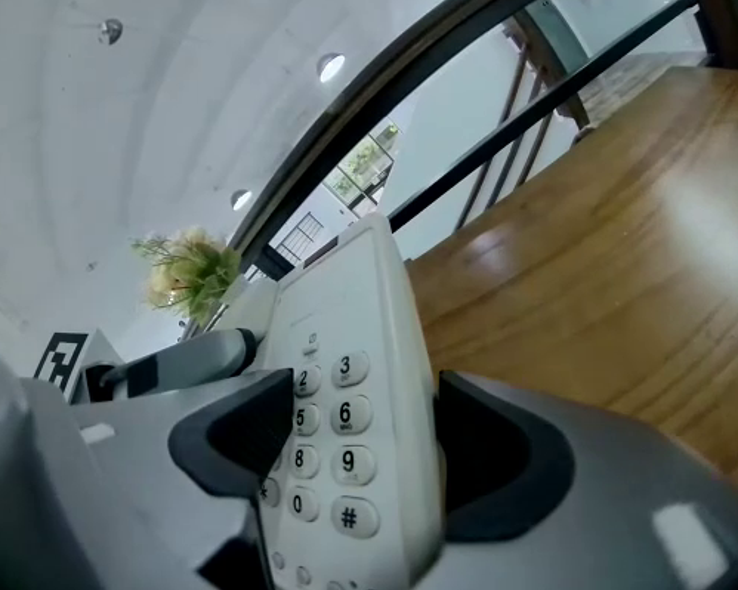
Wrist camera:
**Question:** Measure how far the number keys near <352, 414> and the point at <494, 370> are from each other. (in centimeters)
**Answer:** 24.7 centimetres

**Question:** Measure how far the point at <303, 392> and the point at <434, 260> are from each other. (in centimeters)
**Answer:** 47.0 centimetres

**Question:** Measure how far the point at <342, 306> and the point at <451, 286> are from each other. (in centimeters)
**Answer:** 35.1 centimetres

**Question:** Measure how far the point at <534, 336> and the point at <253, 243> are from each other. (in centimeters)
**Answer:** 78.1 centimetres

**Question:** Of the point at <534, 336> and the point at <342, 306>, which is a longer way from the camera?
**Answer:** The point at <534, 336>

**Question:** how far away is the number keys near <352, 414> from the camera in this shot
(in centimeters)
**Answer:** 7.8 centimetres

